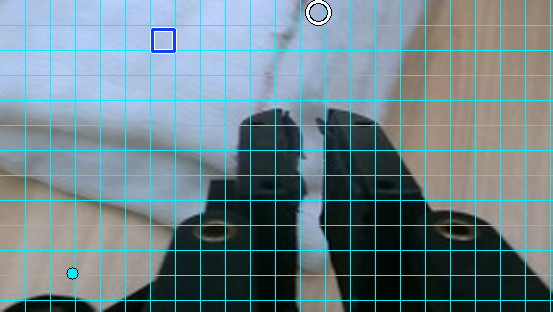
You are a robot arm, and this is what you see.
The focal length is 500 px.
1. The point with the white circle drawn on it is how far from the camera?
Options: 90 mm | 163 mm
163 mm
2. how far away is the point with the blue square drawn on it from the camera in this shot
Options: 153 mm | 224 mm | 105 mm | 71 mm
153 mm
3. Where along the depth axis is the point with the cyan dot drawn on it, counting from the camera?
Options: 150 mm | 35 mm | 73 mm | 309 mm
150 mm
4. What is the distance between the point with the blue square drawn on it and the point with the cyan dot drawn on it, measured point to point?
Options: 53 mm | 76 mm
76 mm
